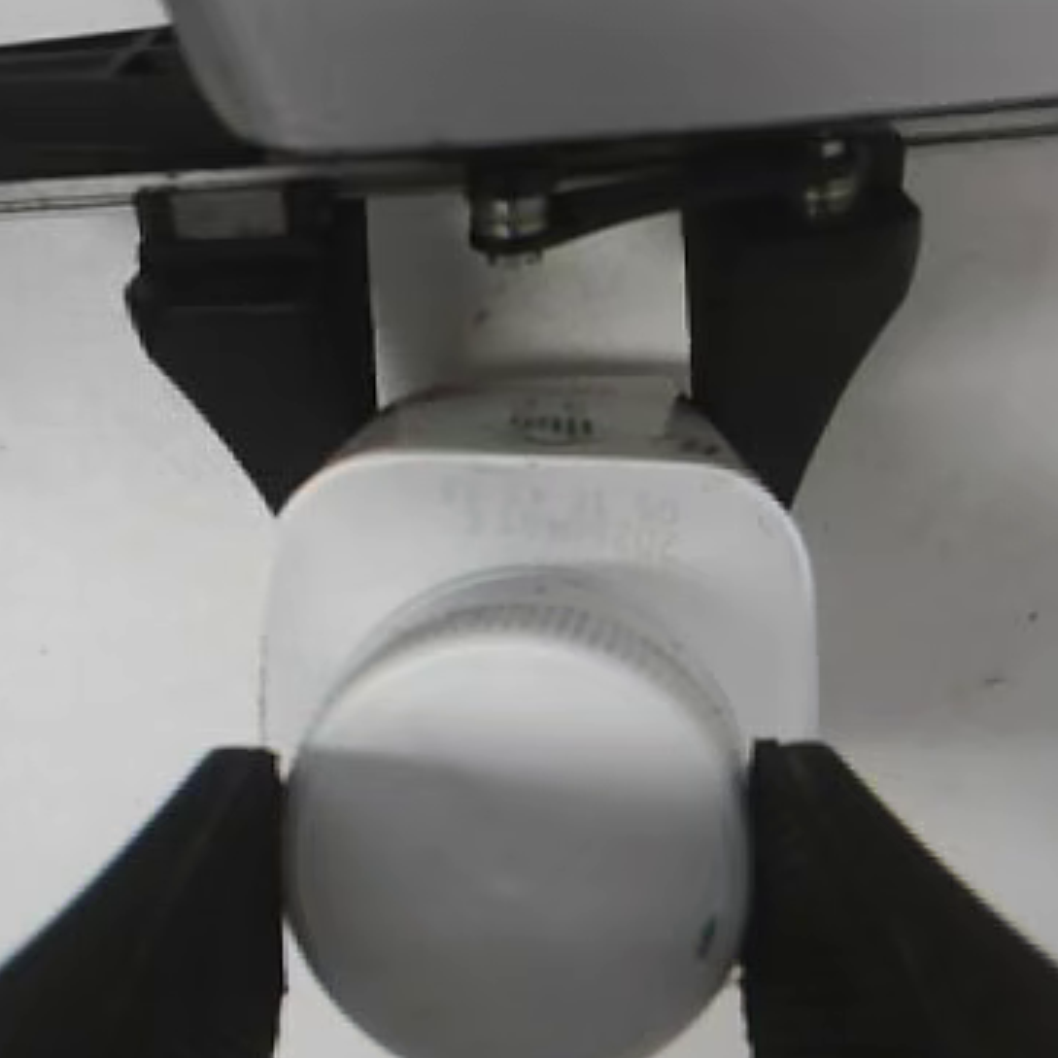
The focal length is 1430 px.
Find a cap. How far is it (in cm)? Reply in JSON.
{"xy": [517, 887], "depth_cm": 11.2}
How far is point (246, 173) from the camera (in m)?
0.176
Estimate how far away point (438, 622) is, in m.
0.120
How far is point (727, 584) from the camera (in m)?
0.144
